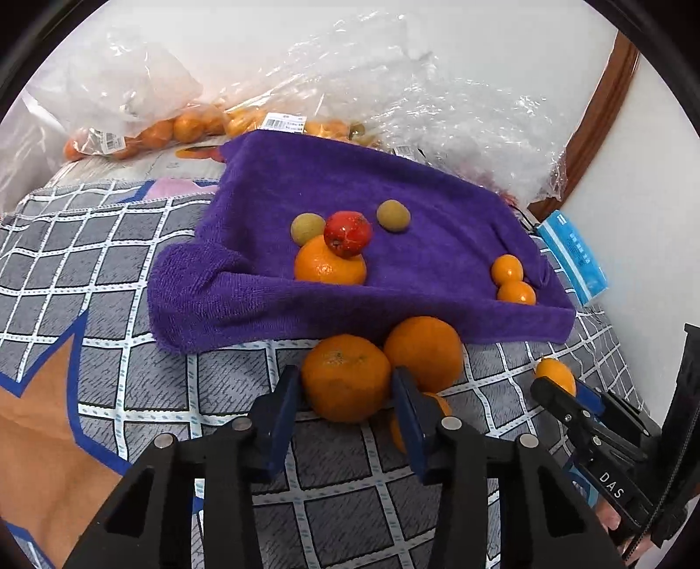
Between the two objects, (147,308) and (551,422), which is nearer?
(147,308)

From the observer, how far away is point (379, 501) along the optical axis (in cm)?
10.0

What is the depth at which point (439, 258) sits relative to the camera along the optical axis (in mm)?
223

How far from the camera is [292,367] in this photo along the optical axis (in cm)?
11.2

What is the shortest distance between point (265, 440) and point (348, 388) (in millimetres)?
44

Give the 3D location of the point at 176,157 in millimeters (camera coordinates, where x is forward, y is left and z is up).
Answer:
(212, 179, 155)

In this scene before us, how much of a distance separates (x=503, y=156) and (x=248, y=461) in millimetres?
408

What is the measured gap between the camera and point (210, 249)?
107 mm

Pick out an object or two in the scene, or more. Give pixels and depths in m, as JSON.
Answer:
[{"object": "purple towel", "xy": [350, 183], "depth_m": 0.256}, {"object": "red fruit", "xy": [348, 233], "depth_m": 0.126}, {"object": "large orange", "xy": [345, 379], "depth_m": 0.107}]

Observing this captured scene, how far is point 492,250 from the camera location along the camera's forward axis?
0.268 metres

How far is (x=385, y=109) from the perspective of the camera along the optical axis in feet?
0.936

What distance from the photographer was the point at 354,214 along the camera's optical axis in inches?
5.06

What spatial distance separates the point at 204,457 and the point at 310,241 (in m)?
0.117

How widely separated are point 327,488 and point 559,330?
24.8 centimetres

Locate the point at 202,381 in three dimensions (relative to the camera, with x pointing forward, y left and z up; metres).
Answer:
(0.110, 0.067, -0.037)

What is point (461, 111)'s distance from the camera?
25.6 cm

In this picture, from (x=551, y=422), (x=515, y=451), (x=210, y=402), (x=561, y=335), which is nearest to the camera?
(x=515, y=451)

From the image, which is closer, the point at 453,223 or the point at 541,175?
the point at 453,223
